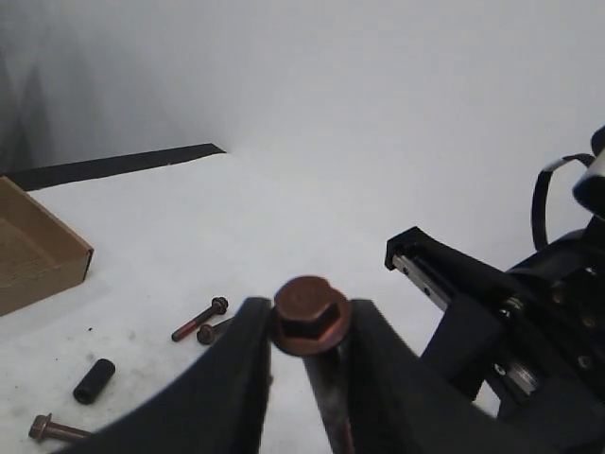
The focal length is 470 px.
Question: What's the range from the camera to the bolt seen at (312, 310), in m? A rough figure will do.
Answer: 0.10 meters

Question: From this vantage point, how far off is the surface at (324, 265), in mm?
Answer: 677 millimeters

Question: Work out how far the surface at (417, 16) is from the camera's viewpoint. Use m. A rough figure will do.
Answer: 0.65 meters

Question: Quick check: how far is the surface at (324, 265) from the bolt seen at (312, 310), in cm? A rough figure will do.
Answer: 58 centimeters

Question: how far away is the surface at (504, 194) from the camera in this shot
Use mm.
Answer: 649 millimeters

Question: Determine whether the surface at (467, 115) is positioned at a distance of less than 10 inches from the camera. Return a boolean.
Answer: False

